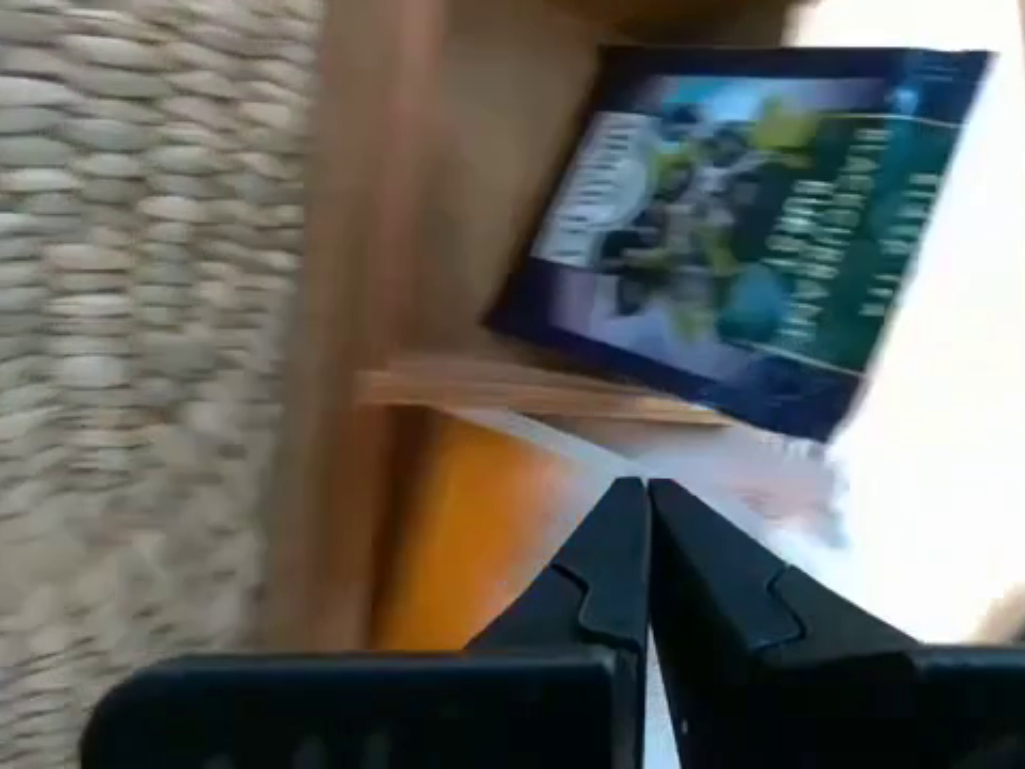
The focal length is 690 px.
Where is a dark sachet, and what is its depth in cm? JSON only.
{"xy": [759, 223], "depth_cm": 11.3}
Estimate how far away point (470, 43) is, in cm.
13.7
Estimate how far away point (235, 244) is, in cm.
12.6
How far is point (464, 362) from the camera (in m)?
0.133
